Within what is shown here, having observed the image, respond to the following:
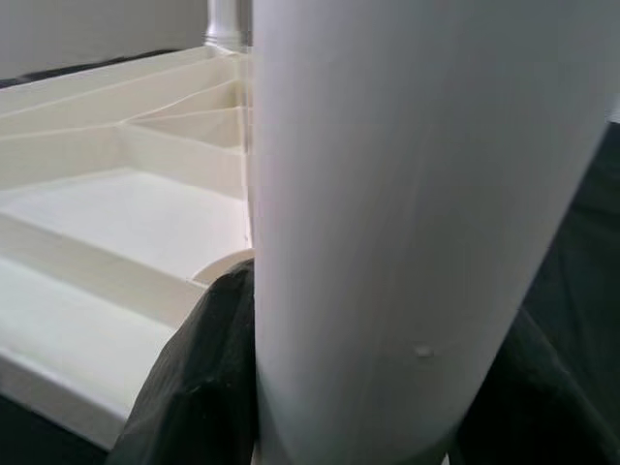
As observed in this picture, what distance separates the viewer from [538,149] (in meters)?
0.047

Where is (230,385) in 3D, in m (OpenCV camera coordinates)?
(-0.011, 0.022, 0.056)

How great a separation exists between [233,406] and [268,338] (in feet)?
0.035

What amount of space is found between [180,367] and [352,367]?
2.5 cm

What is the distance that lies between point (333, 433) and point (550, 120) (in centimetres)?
5.1

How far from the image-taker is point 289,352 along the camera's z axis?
0.181 ft

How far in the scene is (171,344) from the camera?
6.2 centimetres

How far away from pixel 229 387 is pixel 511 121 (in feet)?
0.165

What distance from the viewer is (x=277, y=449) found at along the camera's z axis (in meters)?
0.064

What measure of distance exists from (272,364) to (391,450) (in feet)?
0.074

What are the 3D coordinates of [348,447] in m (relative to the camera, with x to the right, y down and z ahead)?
(0.006, 0.033, 0.058)

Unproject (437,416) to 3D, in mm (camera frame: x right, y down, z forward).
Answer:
(19, 28, 57)

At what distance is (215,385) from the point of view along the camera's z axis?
5.5cm

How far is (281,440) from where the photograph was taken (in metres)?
0.063

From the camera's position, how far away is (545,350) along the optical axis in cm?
5.9

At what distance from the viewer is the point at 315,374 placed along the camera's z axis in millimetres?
54

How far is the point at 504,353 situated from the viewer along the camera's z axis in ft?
0.187
